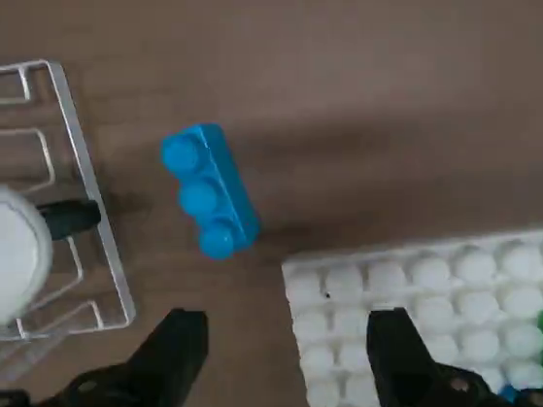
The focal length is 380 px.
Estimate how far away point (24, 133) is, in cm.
30.8
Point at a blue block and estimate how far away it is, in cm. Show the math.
Location: (197, 155)
Edge pixels: (185, 129), (235, 250)
Size in the image = √((235 - 185)² + (250 - 129)²) = 131 px
Physical size ≈ 9.1 cm
Depth = focal length · physical size / size in the image = 380 · 9.1 / 131 = 26.4 cm
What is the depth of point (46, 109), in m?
0.303
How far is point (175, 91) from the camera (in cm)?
29.2
